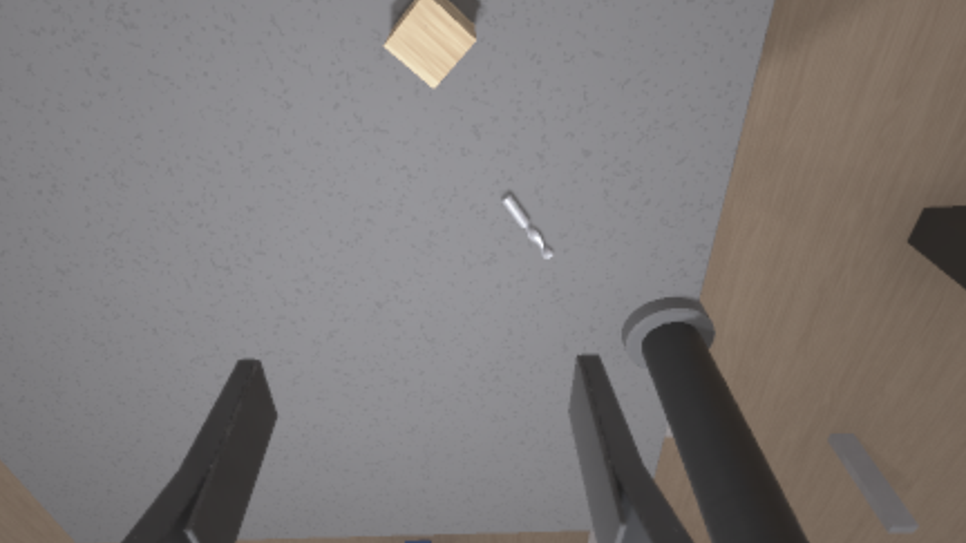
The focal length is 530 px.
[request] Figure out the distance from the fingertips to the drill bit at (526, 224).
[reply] 14.2 in.
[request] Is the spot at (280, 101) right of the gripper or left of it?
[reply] Left.
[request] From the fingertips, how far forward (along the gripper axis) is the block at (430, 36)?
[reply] 11.2 in.
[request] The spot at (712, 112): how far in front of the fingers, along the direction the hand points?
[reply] 12.9 in.
